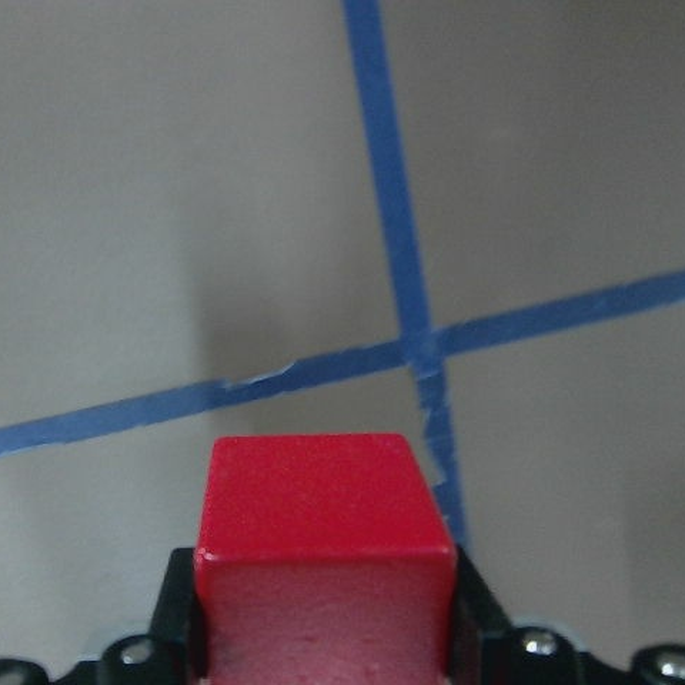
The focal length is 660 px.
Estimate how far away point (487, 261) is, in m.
0.224
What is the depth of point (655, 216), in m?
0.223
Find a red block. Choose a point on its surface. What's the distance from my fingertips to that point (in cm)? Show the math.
Where the fingertips would meet: at (314, 582), depth: about 16.0 cm
Red block: at (327, 552), depth: about 13.7 cm
Ahead = object depth - fingertip depth = 13.7 - 16.0 = -2.3 cm
Right of the fingertips: about 0.1 cm
Down from the fingertips: about -1.4 cm
Distance = sqrt(ahead^2 + right^2 + down^2) = sqrt((-2.3)^2 + 0.1^2 + (-1.4)^2) = 2.7 cm
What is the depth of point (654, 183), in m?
0.221
